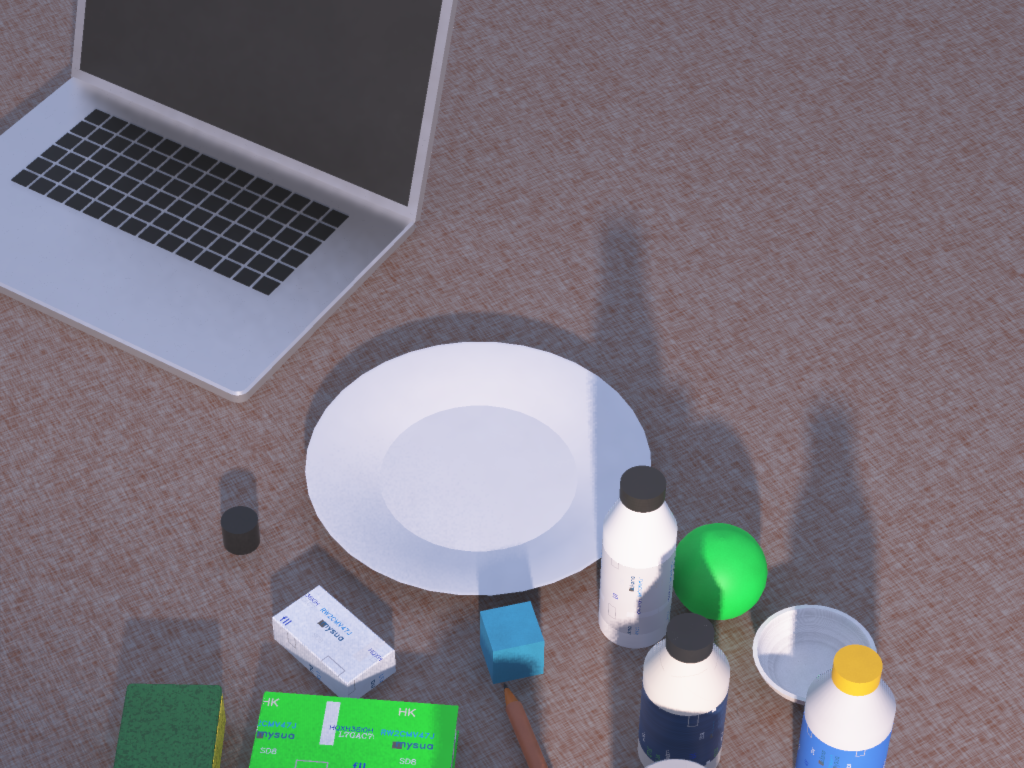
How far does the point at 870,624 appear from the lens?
1604mm

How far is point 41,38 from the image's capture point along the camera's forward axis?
6.799ft

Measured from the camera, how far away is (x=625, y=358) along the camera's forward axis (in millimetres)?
1788

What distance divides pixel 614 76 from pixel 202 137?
0.367 m

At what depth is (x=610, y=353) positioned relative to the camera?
1792 millimetres

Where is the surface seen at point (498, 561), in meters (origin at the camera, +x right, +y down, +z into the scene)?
(-0.010, 0.125, 1.631)

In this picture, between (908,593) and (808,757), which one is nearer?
(808,757)

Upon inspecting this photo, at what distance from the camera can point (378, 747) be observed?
1494mm

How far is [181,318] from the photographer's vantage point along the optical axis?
179.9cm

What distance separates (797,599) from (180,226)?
602 mm

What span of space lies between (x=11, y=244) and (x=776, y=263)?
0.616 metres

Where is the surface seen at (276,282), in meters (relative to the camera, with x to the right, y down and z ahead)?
(-0.186, -0.080, 1.828)

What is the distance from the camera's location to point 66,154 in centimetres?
193.9

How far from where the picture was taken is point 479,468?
1700 millimetres

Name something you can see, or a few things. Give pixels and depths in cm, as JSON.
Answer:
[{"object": "bottle", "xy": [637, 561], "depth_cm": 152.3}, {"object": "cylinder", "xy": [240, 530], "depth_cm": 163.1}]

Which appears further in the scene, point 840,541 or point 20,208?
point 20,208

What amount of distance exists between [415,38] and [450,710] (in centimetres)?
57.5

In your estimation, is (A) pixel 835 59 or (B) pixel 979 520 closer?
(B) pixel 979 520
